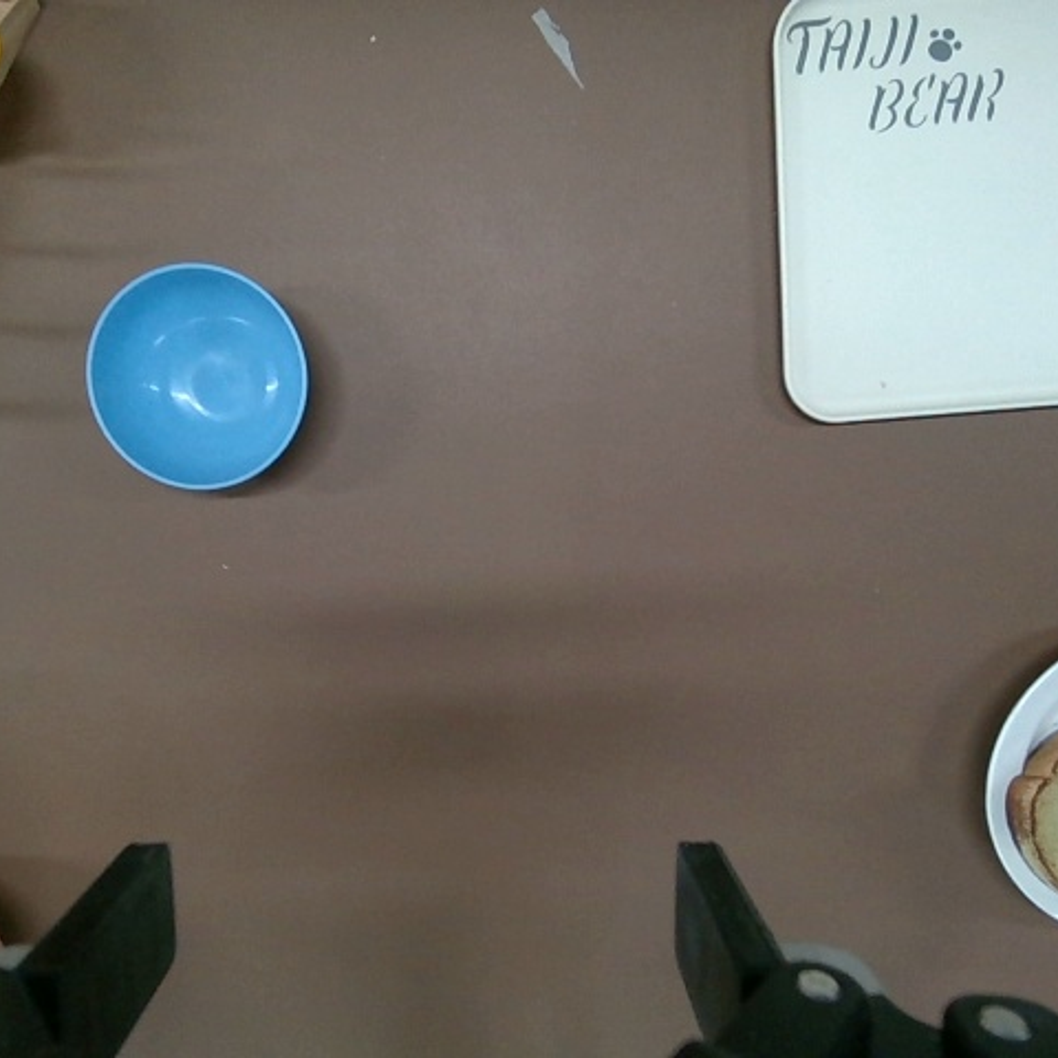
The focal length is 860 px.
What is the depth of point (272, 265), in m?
0.552
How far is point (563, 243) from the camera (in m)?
0.546
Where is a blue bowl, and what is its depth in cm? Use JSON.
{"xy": [197, 364], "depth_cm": 55.3}
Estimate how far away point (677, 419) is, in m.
0.559
